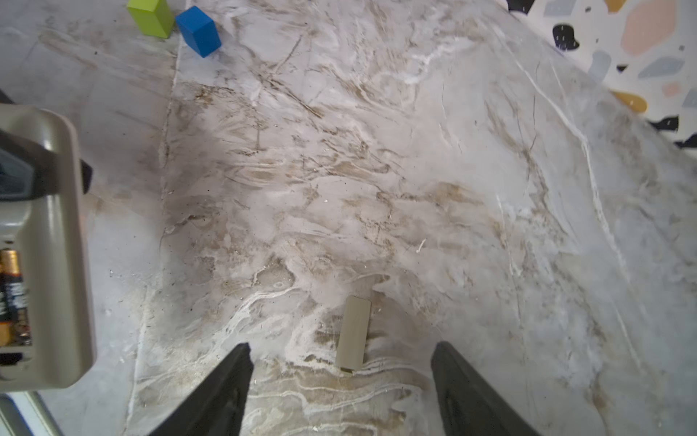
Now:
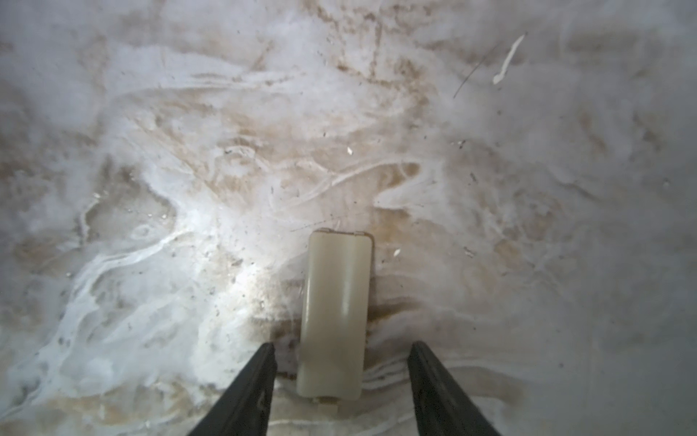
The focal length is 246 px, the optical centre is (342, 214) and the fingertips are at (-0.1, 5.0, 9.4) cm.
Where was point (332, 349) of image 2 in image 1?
[350, 349]
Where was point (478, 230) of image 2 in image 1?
[411, 305]
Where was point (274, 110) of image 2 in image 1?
[339, 247]
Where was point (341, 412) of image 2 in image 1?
[349, 386]
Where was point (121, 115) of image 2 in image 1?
[282, 238]
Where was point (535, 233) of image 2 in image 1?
[432, 310]
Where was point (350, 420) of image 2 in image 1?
[353, 391]
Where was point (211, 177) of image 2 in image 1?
[312, 267]
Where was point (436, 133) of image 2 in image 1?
[396, 266]
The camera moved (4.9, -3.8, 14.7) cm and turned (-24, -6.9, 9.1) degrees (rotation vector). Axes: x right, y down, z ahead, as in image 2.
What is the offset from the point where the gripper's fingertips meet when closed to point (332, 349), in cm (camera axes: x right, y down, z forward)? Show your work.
Match in image 1: (350, 349)
Lens distortion: small
Without the rotation = (350, 349) rotated by (24, 6.9, -9.1) degrees = (389, 231)
Shift in y = 231 - 349 = -118 px
Pixels from centre = 231 - 214 = 17 px
Depth = (focal length * move down - pixels from centre * move ahead) / shift = (246 * (-3.8) - 17 * 14.7) / (-118) = (-934.8 - 249.9) / (-118) = -1184.7 / (-118) = 10.0 cm
Right of the camera ≈ -0.4 cm
Down from the camera ≈ 5.1 cm
From the fingertips = (right, down, depth) - fingertips = (-0.4, 5.1, 10.0) - (-0.1, 5.0, 9.4) = (-0.3, 0.1, 0.6) cm
Would the fingertips close on that exact spot? yes
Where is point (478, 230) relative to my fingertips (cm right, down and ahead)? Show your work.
Match in image 1: (411, 305)
Lens distortion: small, but non-square pixels can throw off triangulation
Estimated depth ≈ 9.3 cm
Right of the camera = (x - centre x) * depth / focal length = (478 - 342) * 9.3 / 246 = 5.1 cm
Down from the camera = (y - centre y) * depth / focal length = (230 - 214) * 9.3 / 246 = 0.6 cm
From the fingertips = (right, down, depth) - fingertips = (5.1, 0.6, 9.3) - (-0.1, 5.0, 9.4) = (5.2, -4.4, -0.1) cm
Would the fingertips close on that exact spot? no
